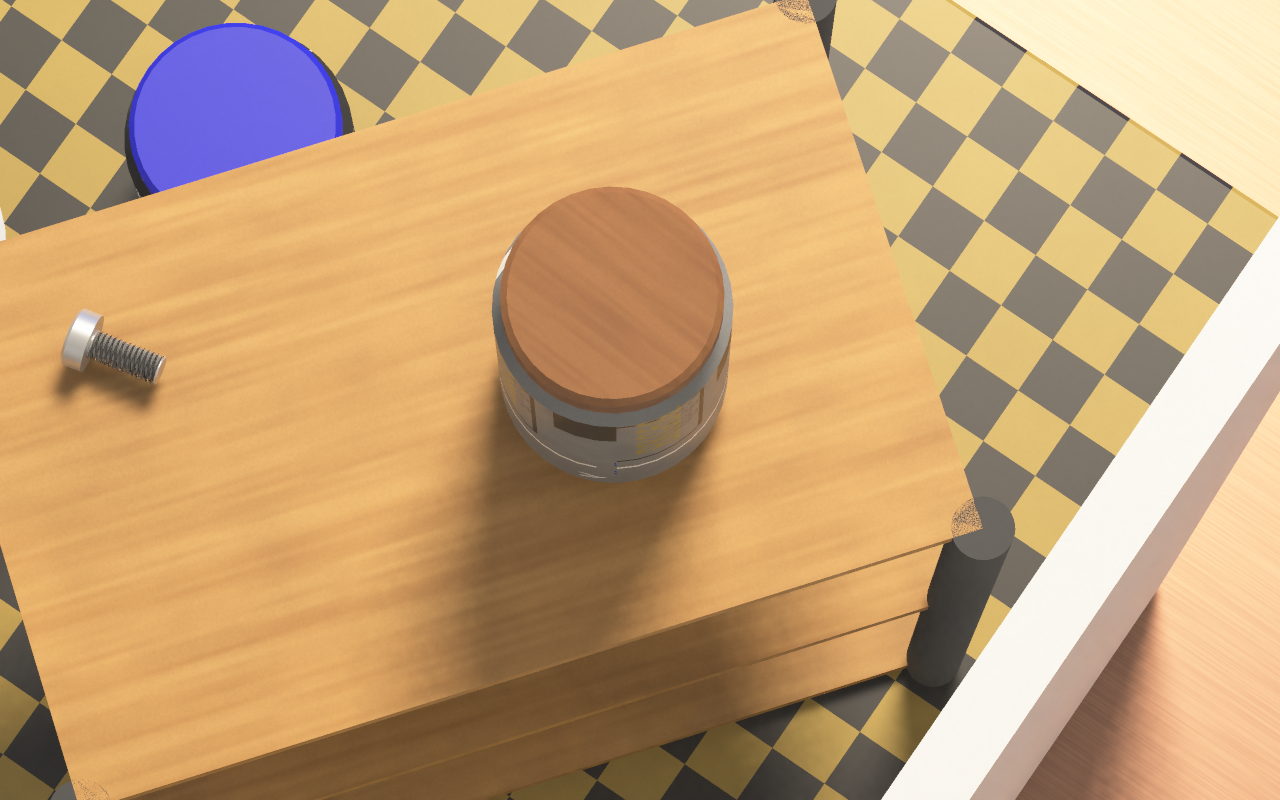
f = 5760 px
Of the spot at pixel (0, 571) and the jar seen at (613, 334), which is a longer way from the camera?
The spot at pixel (0, 571).
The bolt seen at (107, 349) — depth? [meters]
Around 1.80 m.
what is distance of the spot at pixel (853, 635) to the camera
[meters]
Around 2.11 m.
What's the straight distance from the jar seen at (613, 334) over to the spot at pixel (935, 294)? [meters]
Around 0.47 m.
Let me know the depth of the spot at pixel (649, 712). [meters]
Around 2.10 m.
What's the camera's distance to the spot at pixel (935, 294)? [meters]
Around 2.14 m.
